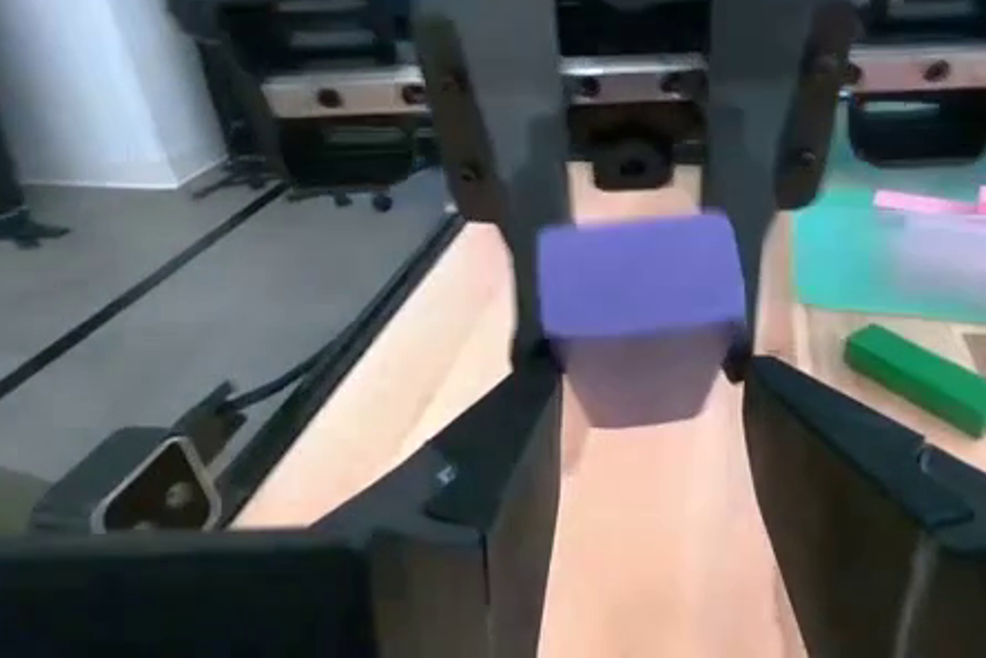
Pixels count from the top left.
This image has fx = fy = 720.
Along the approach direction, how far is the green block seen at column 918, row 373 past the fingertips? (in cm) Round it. Approximately 20 centimetres.
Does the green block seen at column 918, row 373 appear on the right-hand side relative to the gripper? yes
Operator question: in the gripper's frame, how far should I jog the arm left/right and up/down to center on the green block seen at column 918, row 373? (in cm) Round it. Right: 14 centimetres / down: 11 centimetres.
